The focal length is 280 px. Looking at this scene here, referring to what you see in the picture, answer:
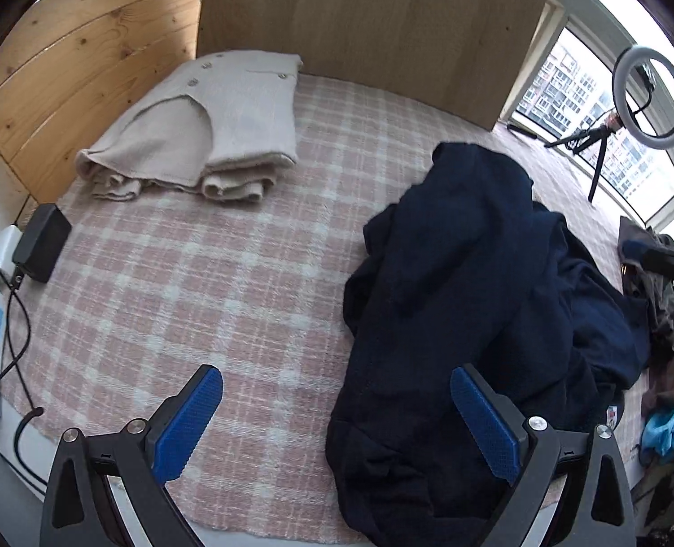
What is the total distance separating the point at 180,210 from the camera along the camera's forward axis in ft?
0.662

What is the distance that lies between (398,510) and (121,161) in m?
0.351

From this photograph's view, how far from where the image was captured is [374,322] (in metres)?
0.161

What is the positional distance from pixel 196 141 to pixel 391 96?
31.0 cm

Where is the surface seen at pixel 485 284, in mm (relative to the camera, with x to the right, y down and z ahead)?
(94, 6, 157)

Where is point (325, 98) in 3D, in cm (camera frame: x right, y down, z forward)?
(-1.6, -24.1, 32.5)

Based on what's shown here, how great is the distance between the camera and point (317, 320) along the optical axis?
0.181m

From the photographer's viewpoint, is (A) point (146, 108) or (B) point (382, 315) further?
(A) point (146, 108)

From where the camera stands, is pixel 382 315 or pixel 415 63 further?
pixel 415 63

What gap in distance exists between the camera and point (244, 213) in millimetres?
211

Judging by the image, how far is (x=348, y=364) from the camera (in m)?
0.158

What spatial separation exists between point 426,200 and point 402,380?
11.9 cm

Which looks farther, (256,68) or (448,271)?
(256,68)

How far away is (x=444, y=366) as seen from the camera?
0.144 meters

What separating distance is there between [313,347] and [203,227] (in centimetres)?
12.6

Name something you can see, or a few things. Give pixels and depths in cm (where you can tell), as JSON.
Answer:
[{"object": "dark navy garment", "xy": [471, 322], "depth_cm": 15.0}, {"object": "wooden panel", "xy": [72, 80]}, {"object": "pink checked blanket", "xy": [198, 268], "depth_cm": 18.2}, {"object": "beige buttoned garment", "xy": [198, 125], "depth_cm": 21.8}, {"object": "black adapter", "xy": [41, 246]}]

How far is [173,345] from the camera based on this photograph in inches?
6.06

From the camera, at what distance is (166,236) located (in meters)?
0.189
